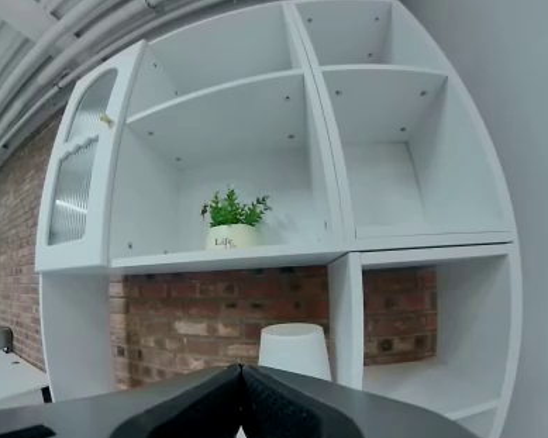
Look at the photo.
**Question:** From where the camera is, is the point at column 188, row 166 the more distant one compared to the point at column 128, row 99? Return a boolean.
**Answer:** true

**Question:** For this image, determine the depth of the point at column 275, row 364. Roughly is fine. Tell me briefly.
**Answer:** It's roughly 0.29 m from the lens.

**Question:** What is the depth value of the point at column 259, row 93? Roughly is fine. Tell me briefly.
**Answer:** Approximately 0.40 m.

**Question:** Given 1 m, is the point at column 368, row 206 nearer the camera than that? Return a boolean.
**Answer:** true

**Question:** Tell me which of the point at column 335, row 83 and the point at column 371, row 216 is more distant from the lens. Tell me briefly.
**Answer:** That would be the point at column 371, row 216.

